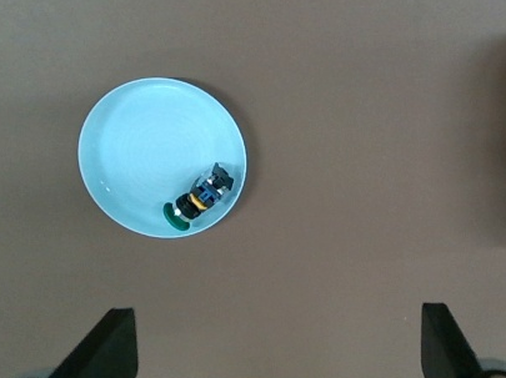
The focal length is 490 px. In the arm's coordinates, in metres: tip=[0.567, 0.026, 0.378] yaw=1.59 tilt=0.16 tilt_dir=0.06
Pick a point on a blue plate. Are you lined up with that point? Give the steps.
Blue plate: at (140, 134)
Where the gripper would land: (300, 103)
Gap right in the image ≈ -0.180 m
Gap up in the image ≈ -0.030 m
Image right, in the arm's axes = (cos(yaw), sin(yaw)) = (cos(1.59), sin(1.59)) = (-0.019, 1.000)
Image up, in the arm's axes = (-sin(yaw), cos(yaw)) = (-1.000, -0.019)
Move = gap right × image right + gap up × image up = -0.180 × (-0.019, 1.000) + (-0.030) × (-1.000, -0.019) = (0.033, -0.179) m
Target = tip + move = (0.567, 0.026) + (0.033, -0.179) = (0.600, -0.153) m
Distance to move = √(0.033² + (-0.179)²) = 0.182 m
Lined up (within 0.02 m)? 0.182 ≥ 0.02, so no
